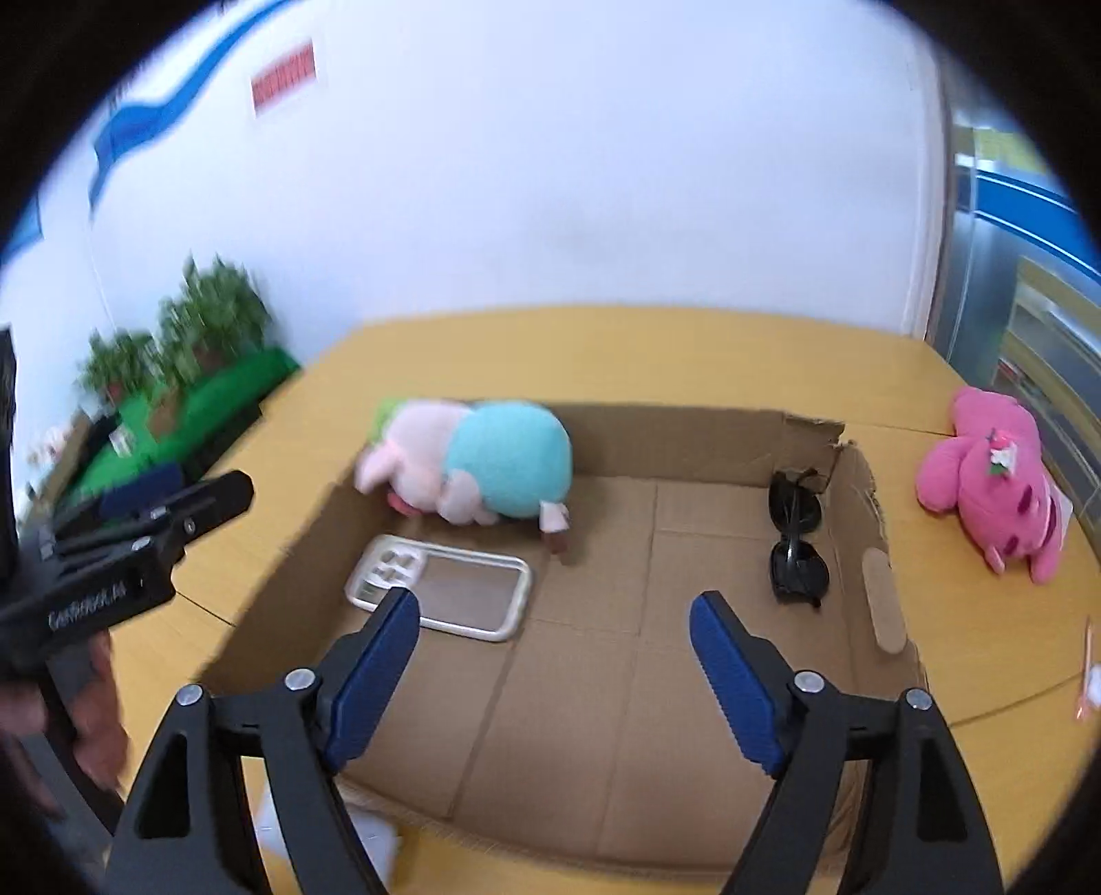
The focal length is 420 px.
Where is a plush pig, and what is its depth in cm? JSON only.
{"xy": [468, 464], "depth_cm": 34.1}
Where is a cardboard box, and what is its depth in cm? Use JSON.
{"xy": [579, 741], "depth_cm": 23.4}
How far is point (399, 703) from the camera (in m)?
0.26
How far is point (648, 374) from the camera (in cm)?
59.4
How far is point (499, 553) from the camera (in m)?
0.36
